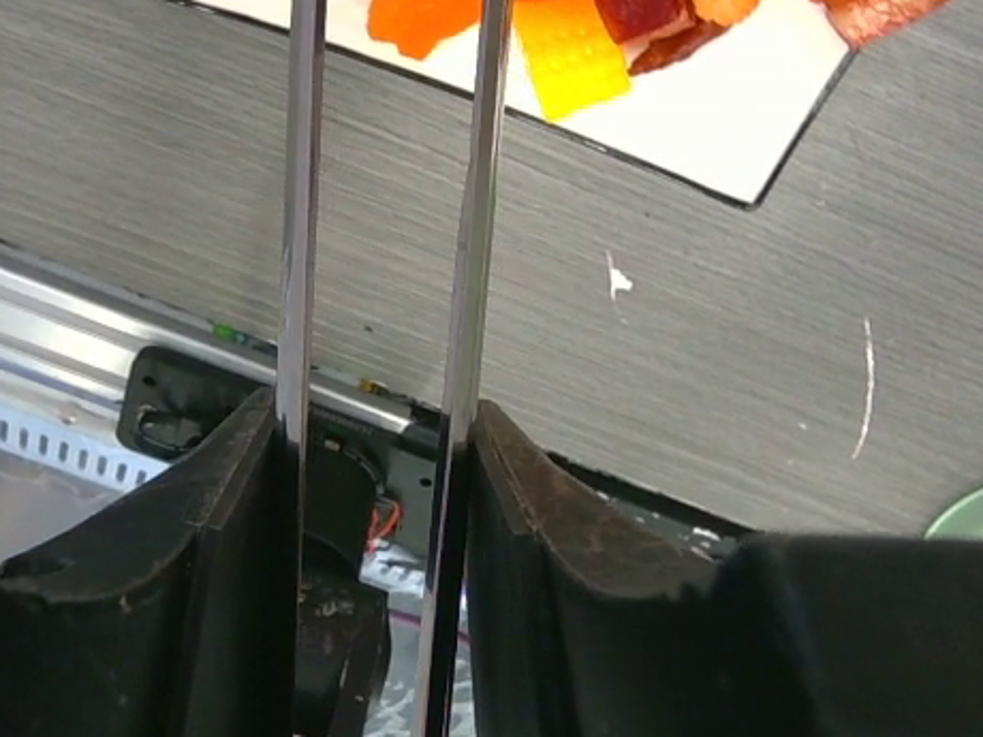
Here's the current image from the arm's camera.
1. Robot self-check: advance 61 mm in gripper direction; still short of the food near (578, 65)?
yes
2. How much more forward travel do the fingers need to be level with the plate near (714, 122)? Tell me briefly.
The plate near (714, 122): 131 mm.
3. Lateral offset, tool tip to the plate near (714, 122)? Tell me briefly.
Roughly 106 mm right for the plate near (714, 122).
4. Give the horizontal offset in the image from the fingertips to the food near (578, 65). Tell me briefly.
Just about 57 mm right.
